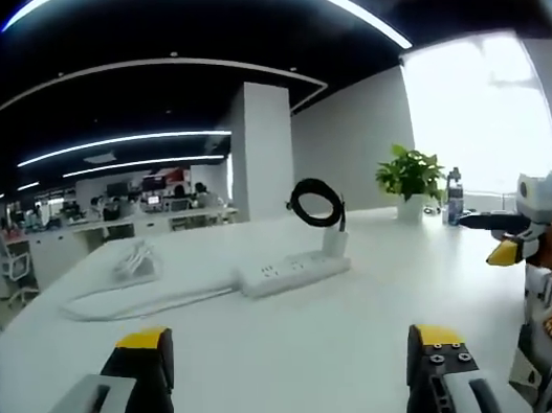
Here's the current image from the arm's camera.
Input: If I'm looking through this camera, how far away is pixel (402, 363)? No need to be exact.
Output: ~13 centimeters
Input: At what distance from the camera does pixel (439, 84) appear? No need to be exact.
Output: ~168 centimeters
Input: What's the z-distance of pixel (182, 133) from the camera? No need to be exact.
Output: ~453 centimeters
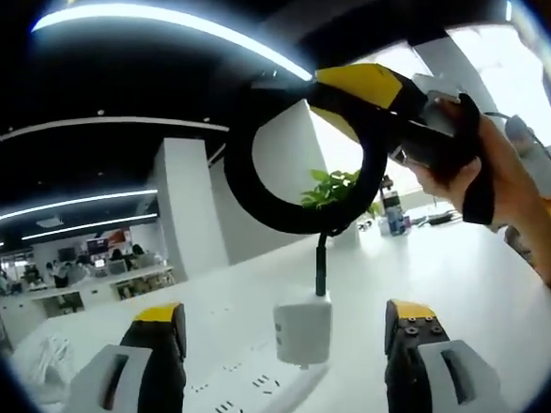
Input: If I'm looking through this camera, how far away is pixel (145, 282)? No need to be exact.
Output: ~278 centimeters
Input: At what distance from the camera does pixel (306, 152) appear? No need to be exact.
Output: ~257 centimeters
Input: What's the z-distance of pixel (172, 222) from the camera? No need to be exact.
Output: ~264 centimeters
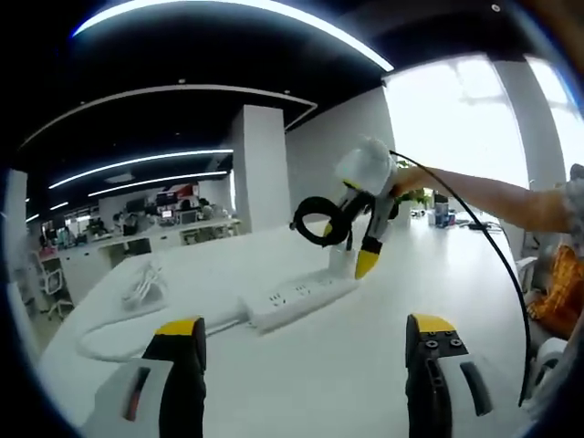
Input: If I'm looking through this camera, how far away is pixel (381, 326)? No need to be exact.
Output: ~21 centimeters
Input: At what distance from the camera does pixel (227, 346) appear? No need to be exact.
Output: ~20 centimeters
Input: What's the z-distance of pixel (431, 122) from the camera? No need to be exact.
Output: ~168 centimeters
